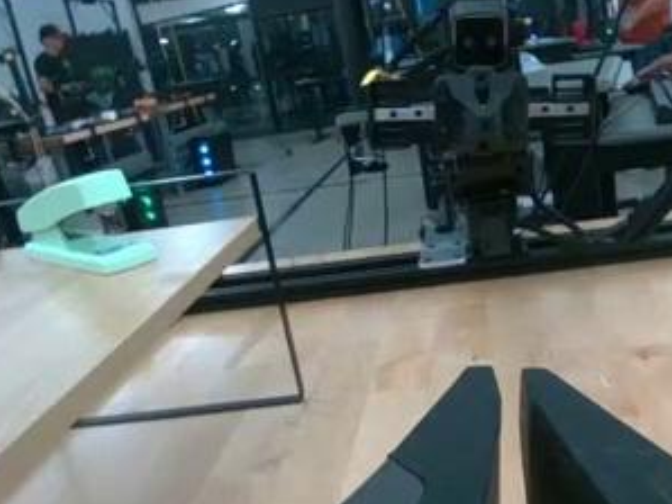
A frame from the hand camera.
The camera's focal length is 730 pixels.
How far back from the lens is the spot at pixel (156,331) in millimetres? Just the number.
342

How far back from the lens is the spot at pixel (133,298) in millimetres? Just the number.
378

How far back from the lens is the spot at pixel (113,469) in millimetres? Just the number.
519

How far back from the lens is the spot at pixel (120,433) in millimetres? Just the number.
574

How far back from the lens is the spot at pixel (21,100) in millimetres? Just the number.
4724

